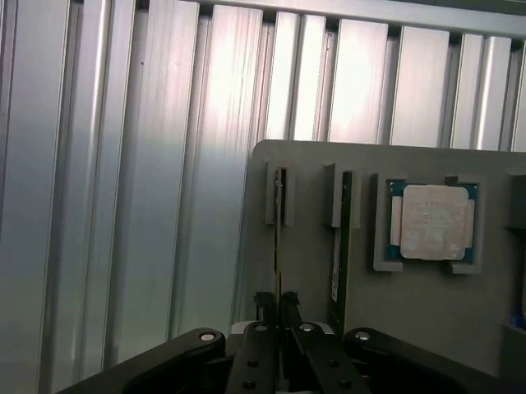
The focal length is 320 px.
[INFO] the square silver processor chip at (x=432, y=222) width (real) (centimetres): 3.9
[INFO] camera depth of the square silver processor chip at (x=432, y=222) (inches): 7.2
